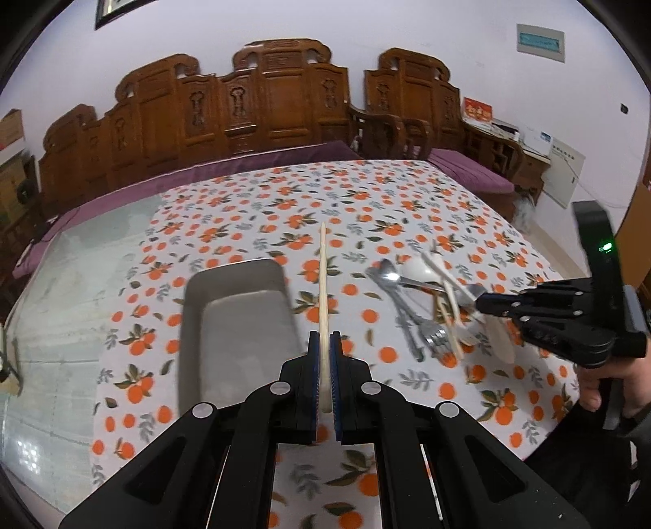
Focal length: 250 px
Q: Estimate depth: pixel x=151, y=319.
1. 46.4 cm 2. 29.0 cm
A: 2
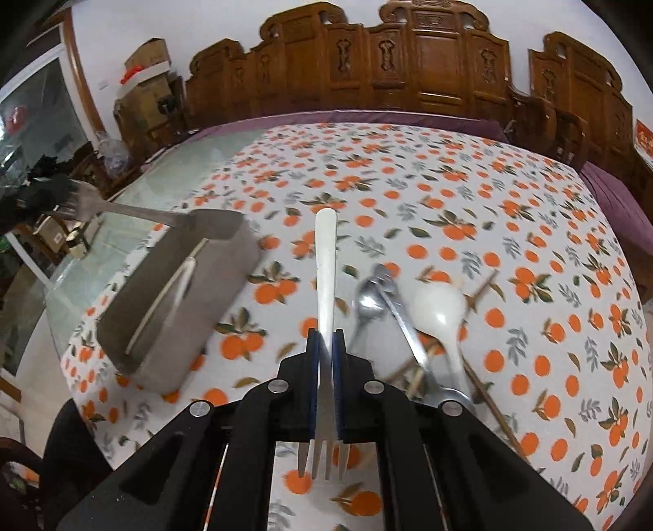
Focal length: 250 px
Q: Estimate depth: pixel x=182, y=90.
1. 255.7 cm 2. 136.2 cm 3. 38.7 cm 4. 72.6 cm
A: 2
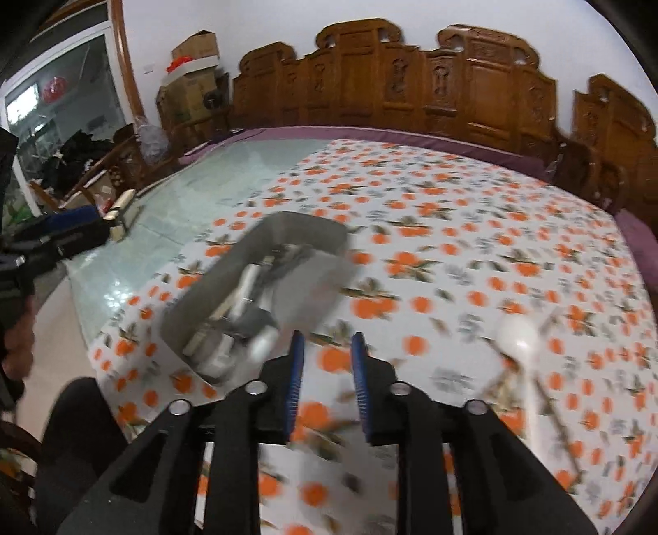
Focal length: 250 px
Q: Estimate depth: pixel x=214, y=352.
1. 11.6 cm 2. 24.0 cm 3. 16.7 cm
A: 2
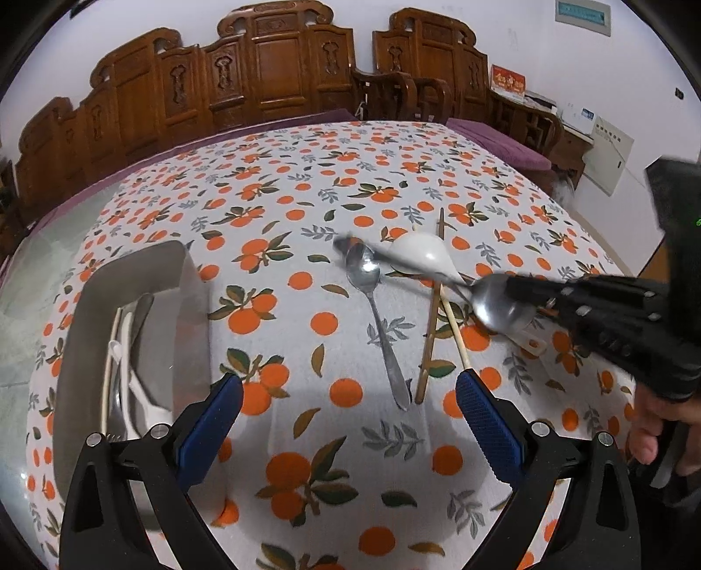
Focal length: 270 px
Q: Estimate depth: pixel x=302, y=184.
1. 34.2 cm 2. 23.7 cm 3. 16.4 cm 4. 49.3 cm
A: 1
